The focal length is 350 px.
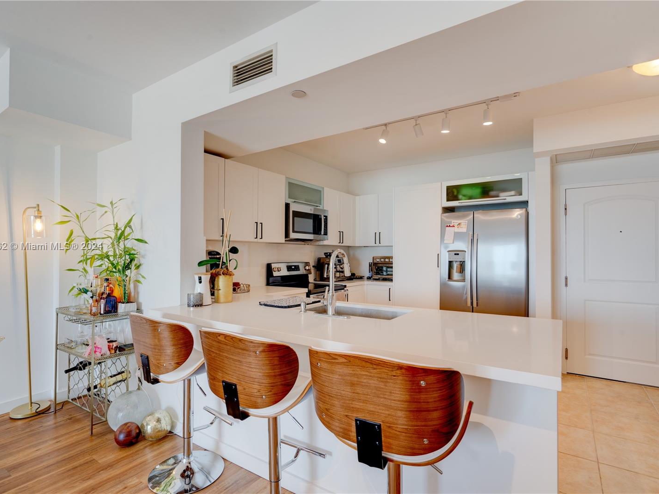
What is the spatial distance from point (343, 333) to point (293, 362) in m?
0.31

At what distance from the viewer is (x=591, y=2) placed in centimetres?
123

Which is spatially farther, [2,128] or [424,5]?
[2,128]

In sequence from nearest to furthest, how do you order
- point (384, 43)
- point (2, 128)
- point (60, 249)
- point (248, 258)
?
point (384, 43), point (2, 128), point (60, 249), point (248, 258)

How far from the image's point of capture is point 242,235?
129 inches

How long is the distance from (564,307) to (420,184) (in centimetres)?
217

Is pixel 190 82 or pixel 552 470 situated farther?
pixel 190 82

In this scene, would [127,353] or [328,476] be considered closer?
[328,476]

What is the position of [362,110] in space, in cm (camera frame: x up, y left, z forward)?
(86, -21, 217)

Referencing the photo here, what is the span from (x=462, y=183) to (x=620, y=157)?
4.70 feet

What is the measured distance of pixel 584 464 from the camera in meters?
2.13

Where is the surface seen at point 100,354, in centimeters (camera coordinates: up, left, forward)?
(-77, 164, 246)

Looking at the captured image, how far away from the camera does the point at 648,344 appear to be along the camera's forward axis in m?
3.27

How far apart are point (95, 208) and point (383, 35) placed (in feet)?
9.44

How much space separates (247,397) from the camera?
1368mm

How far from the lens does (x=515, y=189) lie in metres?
3.75

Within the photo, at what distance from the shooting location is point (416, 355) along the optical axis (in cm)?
125

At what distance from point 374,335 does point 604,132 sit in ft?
9.11

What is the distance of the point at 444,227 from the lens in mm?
3992

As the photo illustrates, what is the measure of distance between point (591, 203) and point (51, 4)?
4.50 metres

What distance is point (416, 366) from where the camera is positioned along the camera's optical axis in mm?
967

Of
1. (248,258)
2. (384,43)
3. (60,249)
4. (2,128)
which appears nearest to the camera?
(384,43)

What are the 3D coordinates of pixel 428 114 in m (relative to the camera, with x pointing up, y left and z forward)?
(1.19, -0.89, 3.13)
